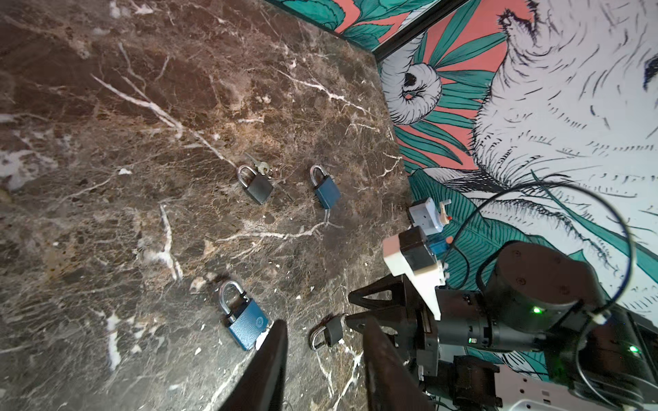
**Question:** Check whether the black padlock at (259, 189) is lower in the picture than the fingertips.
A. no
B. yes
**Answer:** A

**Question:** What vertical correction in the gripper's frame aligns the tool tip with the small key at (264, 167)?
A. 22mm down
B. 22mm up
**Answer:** A

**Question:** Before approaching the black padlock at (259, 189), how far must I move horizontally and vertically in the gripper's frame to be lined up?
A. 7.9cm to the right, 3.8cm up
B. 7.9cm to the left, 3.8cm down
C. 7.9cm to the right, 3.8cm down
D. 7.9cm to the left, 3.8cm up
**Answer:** B

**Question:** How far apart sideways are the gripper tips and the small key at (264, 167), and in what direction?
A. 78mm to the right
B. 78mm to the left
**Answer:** B

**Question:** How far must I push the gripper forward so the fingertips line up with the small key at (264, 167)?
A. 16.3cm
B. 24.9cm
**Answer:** B

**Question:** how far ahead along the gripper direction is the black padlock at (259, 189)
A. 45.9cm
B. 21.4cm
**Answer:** B

